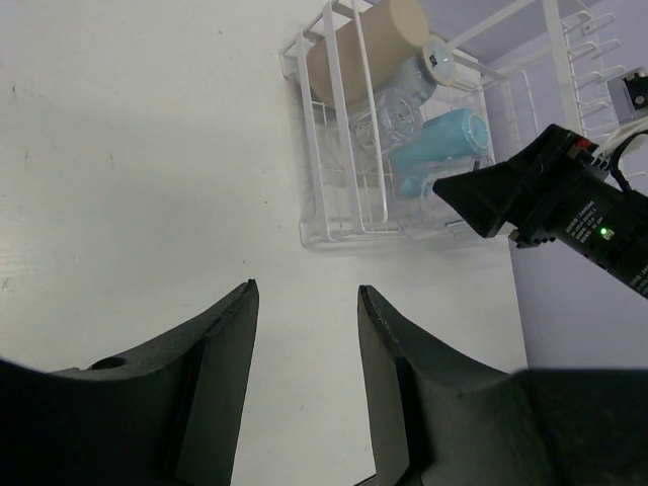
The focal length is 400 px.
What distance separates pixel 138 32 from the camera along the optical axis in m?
0.399

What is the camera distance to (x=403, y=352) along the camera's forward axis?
84 mm

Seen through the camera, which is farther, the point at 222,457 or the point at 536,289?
the point at 536,289

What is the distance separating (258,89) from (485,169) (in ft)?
0.942

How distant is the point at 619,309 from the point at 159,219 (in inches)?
30.40

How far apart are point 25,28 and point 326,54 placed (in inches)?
11.15

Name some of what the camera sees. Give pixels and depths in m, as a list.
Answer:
- tumbler [400, 106]: 0.436 m
- rack [335, 192]: 0.534 m
- mug [440, 147]: 0.487 m
- tan paper cup [390, 38]: 0.394 m

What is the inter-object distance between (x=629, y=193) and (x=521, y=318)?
600 millimetres

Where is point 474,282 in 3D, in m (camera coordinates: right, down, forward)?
(0.273, 0.067, 0.710)

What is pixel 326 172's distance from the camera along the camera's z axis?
0.529 meters

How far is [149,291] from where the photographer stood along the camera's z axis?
1.214ft

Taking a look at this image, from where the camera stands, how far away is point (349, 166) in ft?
1.391

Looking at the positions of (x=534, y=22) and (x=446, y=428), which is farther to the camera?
(x=534, y=22)

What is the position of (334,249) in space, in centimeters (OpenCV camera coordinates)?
(1.6, 0.5, 51.8)

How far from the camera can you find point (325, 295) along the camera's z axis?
0.498 metres

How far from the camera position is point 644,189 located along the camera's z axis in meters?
0.669

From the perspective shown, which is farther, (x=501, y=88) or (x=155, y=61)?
(x=501, y=88)

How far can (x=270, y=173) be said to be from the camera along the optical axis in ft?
1.555
